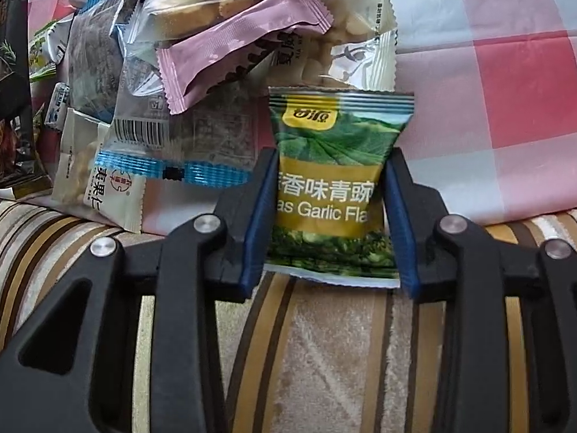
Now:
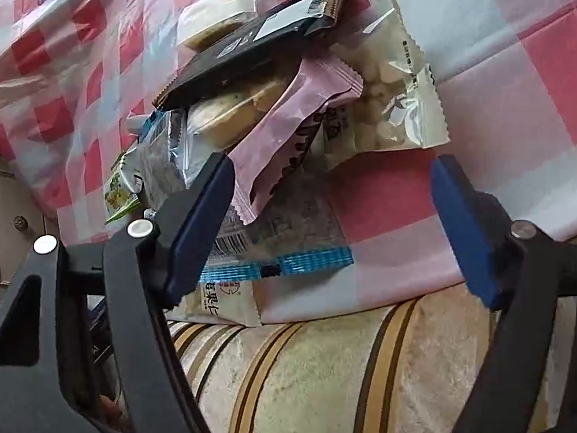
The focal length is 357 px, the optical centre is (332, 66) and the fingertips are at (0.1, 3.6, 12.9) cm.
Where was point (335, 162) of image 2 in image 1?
[275, 87]
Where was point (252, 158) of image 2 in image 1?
[202, 53]
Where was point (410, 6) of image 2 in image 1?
out of view
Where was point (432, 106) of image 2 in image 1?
[388, 65]
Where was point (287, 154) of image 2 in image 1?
[238, 61]
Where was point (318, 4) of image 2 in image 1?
out of view
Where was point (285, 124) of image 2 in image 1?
[250, 31]
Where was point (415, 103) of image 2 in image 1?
[370, 59]
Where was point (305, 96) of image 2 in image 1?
[276, 14]
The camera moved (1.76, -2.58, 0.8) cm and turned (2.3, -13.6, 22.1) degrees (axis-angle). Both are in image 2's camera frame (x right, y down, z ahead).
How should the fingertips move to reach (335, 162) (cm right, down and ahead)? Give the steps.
Same point in image 1: (275, 87)
Lens distortion: small
With the camera's turn undone = (275, 87) rotated by (-2.3, 13.6, -22.1) degrees = (373, 105)
Disparity in y = 105 - 162 = -57 px
Pixels from centre = 105 - 66 = 39 px
Depth = (focal length · move down - pixels from centre · move ahead) / disparity = (357 · (-2.58) - 39 · 0.8) / (-57) = (-921.06 - 31.2) / (-57) = -952.26 / (-57) = 16.7 cm
Right of the camera = (x - centre x) · depth / focal length = (335 - 332) · 16.7 / 357 = 0.1 cm
Down from the camera = (y - centre y) · depth / focal length = (162 - 66) · 16.7 / 357 = 4.5 cm
Offset = (right, down, depth) - fingertips = (0.1, 4.5, 16.7) - (0.1, 3.6, 12.9) = (0.0, 0.9, 3.8) cm
Would closing now pinch that exact spot? no
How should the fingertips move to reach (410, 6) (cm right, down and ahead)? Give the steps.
Same point in image 1: out of view, so can't triangulate
Depth by eye ≈ 17.8 cm
Right of the camera ≈ 4.0 cm
Down from the camera ≈ -3.1 cm
Offset = (right, down, depth) - fingertips = (4.0, -3.1, 17.8) - (0.1, 3.6, 12.9) = (3.9, -6.7, 4.9) cm
Would closing now pinch that exact spot? no
